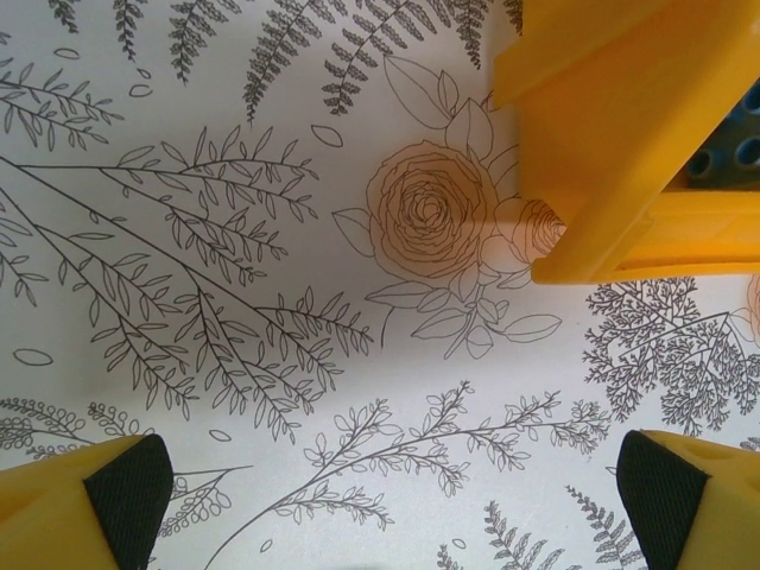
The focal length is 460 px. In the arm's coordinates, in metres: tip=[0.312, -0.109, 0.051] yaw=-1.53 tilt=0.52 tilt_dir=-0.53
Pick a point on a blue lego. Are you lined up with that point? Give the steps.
Blue lego: pixel (727, 163)
Going straight down, the gripper lands at: (351, 406)
Error right in the image ≈ 0.112 m
Error up in the image ≈ 0.068 m
Image right, in the arm's axes = (cos(yaw), sin(yaw)) = (cos(-1.53), sin(-1.53)) = (0.041, -0.999)
Image up, in the arm's axes = (-sin(yaw), cos(yaw)) = (0.999, 0.041)
Move = error right * image right + error up * image up = 0.112 * (0.041, -0.999) + 0.068 * (0.999, 0.041) = (0.073, -0.109) m
Goal = tip + move = (0.312, -0.109) + (0.073, -0.109) = (0.385, -0.218) m
Length of the move = sqrt(0.073^2 + (-0.109)^2) = 0.131 m
Lined up (within 0.02 m)? 0.131 >= 0.02, so no
